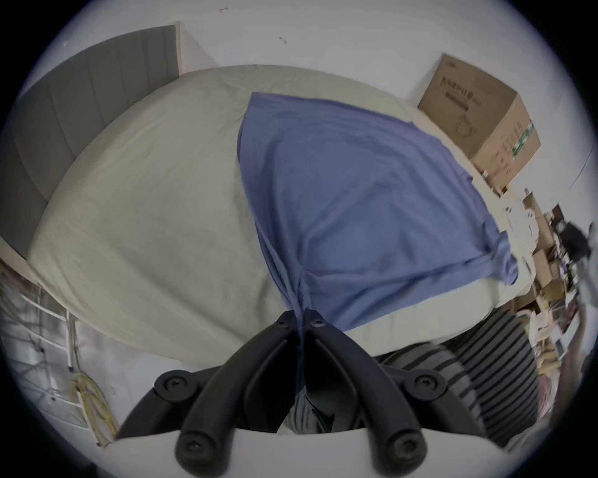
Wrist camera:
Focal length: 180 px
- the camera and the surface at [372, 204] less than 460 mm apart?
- Yes
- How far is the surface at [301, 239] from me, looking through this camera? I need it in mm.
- About 187 mm
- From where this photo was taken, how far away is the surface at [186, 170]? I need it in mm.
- About 174 mm
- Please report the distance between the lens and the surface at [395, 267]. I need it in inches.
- About 7.6 in
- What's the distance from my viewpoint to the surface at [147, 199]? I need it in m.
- About 0.148 m
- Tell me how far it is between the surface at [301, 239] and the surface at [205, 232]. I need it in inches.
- About 3.9 in
